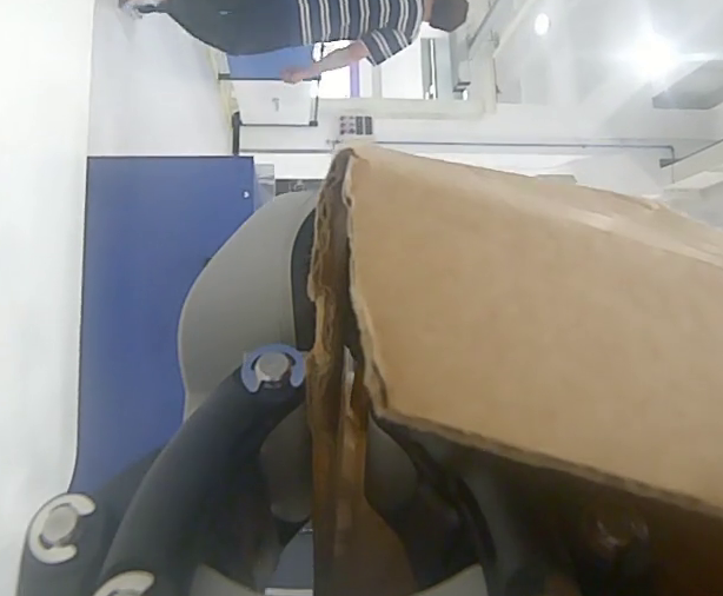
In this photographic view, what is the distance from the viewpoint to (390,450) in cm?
9.4

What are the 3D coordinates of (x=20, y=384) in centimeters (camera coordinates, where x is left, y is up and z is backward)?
(28.2, -7.2, -46.0)

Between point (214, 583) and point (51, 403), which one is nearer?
point (214, 583)

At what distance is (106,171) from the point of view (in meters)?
0.665

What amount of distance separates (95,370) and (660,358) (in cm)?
63.7

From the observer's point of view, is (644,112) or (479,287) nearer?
(479,287)

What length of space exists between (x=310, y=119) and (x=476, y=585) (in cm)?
638.3

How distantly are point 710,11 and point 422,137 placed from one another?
2.777 m

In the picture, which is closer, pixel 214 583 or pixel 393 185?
pixel 214 583

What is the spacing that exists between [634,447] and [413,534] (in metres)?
0.041

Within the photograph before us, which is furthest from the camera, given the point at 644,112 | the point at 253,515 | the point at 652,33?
the point at 644,112

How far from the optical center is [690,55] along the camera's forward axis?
180.32 inches

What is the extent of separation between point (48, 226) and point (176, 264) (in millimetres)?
177

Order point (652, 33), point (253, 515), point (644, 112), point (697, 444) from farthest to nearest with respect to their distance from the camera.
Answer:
1. point (644, 112)
2. point (652, 33)
3. point (253, 515)
4. point (697, 444)

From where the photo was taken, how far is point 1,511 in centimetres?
43.0

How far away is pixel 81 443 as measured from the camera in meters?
0.598

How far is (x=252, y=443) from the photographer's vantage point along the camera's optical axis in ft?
0.288

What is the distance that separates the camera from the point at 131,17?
279.7cm

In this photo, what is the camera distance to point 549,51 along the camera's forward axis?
18.982 ft

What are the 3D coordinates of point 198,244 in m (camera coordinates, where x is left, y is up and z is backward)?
(0.198, 0.065, -0.676)

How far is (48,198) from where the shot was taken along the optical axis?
19.74 inches

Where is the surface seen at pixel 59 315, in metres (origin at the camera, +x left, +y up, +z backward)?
(0.292, -0.017, -0.536)

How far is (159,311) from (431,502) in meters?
0.611
